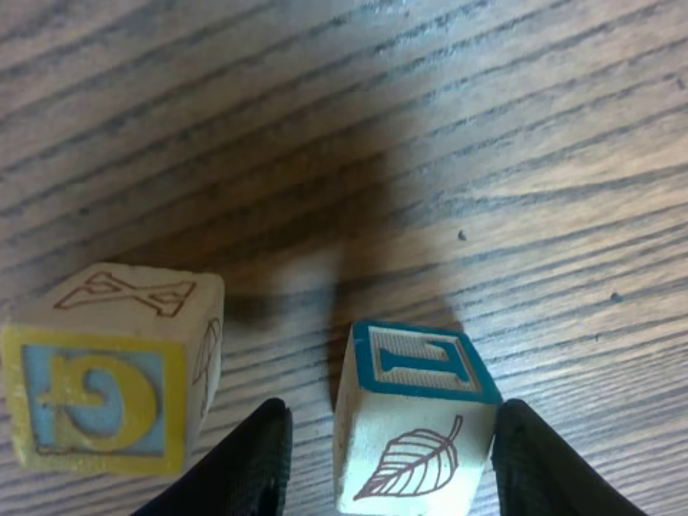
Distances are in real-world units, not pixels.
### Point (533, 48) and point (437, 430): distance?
3.2 in.

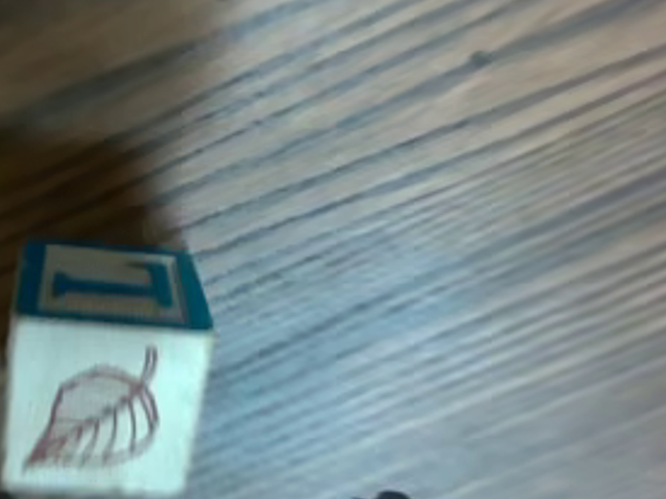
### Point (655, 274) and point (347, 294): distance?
2.5 in.

